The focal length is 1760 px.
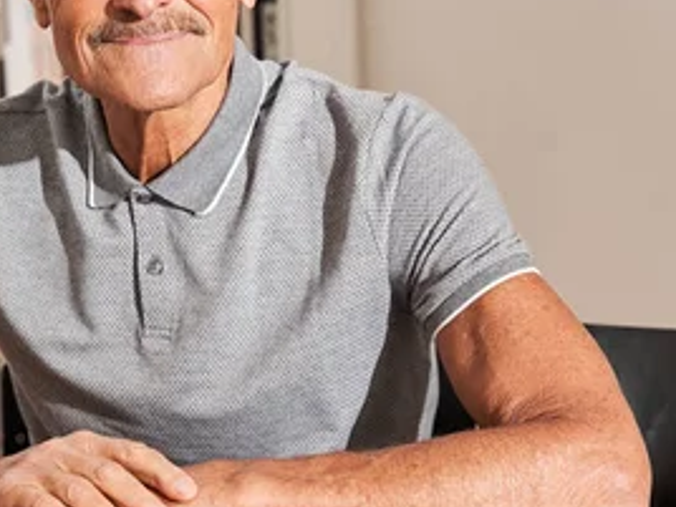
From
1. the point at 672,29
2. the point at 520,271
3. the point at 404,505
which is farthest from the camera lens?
the point at 672,29

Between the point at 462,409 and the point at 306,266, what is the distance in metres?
0.22

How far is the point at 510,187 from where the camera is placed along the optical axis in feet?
10.4

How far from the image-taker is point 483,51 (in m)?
3.14

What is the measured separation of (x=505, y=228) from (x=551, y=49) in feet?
4.81

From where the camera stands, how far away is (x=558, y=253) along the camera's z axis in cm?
316

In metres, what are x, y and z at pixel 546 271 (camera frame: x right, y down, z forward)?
(0.37, 0.03, 3.19)

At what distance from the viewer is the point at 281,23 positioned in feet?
10.0

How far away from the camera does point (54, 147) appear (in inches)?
70.6

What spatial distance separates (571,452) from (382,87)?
188cm

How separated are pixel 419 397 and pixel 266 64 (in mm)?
393

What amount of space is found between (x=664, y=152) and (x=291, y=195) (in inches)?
57.9

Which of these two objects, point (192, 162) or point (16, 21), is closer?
point (192, 162)

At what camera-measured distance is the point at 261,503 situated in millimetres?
1331

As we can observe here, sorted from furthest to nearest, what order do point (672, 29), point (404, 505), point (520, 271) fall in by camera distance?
point (672, 29), point (520, 271), point (404, 505)

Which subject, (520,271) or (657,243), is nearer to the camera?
(520,271)

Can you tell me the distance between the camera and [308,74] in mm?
1814

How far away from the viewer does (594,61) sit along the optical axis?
306 cm

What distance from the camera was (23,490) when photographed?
135 cm

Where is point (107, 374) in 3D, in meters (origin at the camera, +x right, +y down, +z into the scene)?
(-0.22, 0.12, 1.69)

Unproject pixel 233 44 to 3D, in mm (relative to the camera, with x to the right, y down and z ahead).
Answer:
(-105, -210, 1758)

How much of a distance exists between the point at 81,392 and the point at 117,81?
305 millimetres
